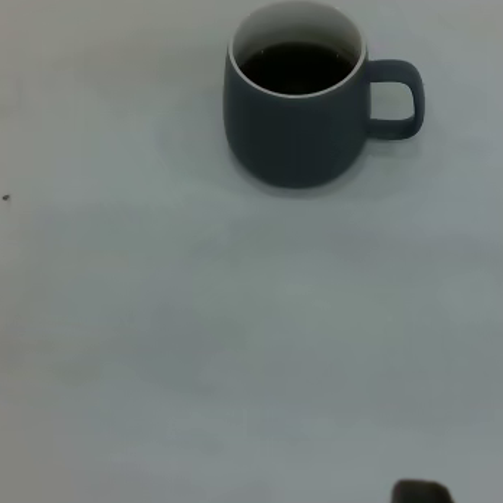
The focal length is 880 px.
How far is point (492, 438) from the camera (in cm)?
48.5
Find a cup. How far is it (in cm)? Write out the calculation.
Location: (299, 72)
Edges: (268, 6), (352, 162)
Size in pixels = sqrt((352 - 268)**2 + (162 - 6)**2) = 177 px
Real size ~ 10.8 cm
Depth = focal length * real size / size in pixels = 880 * 10.8 / 177 = 53.7 cm
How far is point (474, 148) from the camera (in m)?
0.582
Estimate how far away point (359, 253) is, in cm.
54.2
